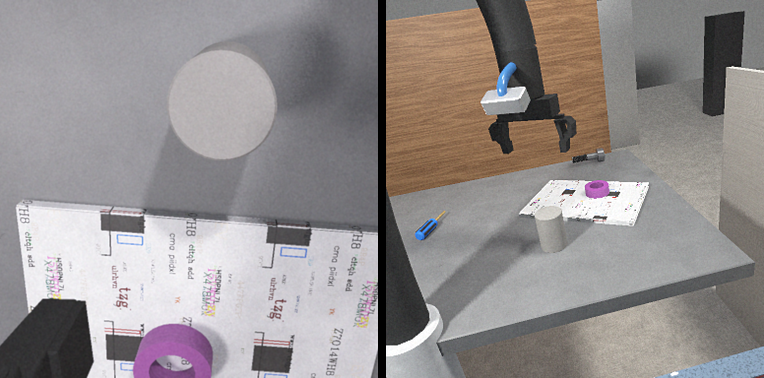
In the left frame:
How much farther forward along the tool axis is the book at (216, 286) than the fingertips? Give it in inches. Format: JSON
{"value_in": 6.3}
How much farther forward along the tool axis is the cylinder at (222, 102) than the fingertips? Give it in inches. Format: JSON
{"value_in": 3.9}
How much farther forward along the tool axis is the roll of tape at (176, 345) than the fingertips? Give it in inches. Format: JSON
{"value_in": 5.5}
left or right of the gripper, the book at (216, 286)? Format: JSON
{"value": "left"}
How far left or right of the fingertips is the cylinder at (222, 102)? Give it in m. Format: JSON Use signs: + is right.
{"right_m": -0.018}
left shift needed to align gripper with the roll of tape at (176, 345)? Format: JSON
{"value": true}
